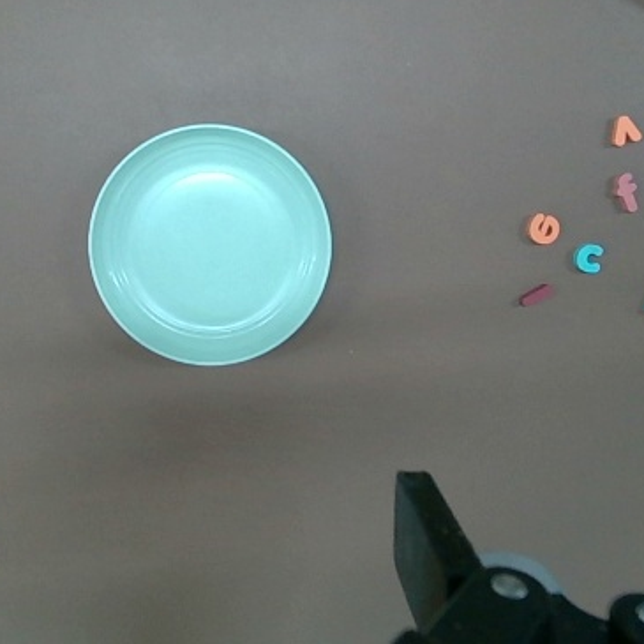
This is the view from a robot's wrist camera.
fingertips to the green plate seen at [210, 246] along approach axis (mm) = 412
